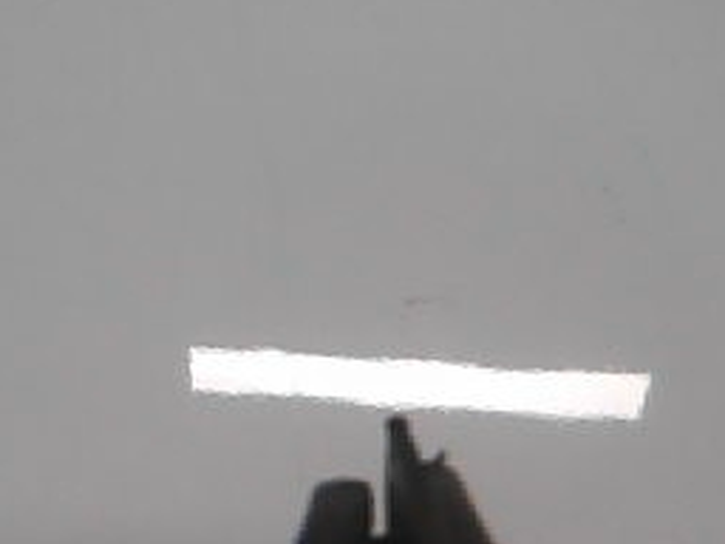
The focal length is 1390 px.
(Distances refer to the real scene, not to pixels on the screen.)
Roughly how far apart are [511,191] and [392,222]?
30 mm

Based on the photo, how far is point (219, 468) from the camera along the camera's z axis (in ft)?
1.071

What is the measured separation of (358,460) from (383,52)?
10.0 cm

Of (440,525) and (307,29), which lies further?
(307,29)

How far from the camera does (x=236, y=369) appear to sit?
0.331 metres

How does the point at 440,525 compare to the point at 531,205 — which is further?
the point at 531,205

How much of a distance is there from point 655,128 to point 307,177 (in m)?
0.087

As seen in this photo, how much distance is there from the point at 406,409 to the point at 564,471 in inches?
1.57

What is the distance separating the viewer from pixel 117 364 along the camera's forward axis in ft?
1.081

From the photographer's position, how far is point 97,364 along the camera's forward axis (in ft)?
1.080

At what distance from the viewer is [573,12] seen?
0.348 meters

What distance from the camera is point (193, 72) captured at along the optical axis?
34.1 centimetres

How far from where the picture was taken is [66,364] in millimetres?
329

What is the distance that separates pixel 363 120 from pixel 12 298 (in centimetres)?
9.4

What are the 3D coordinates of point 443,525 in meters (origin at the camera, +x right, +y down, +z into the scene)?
(0.006, 0.018, 0.102)

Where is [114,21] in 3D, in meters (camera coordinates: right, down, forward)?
(-0.061, -0.062, 0.342)

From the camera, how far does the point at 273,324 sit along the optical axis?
1.090ft

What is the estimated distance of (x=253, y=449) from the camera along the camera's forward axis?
327 millimetres

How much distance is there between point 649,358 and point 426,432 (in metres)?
0.057

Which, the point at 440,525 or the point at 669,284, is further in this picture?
the point at 669,284

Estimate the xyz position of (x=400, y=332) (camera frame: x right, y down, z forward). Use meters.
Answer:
(0.009, 0.014, 0.333)
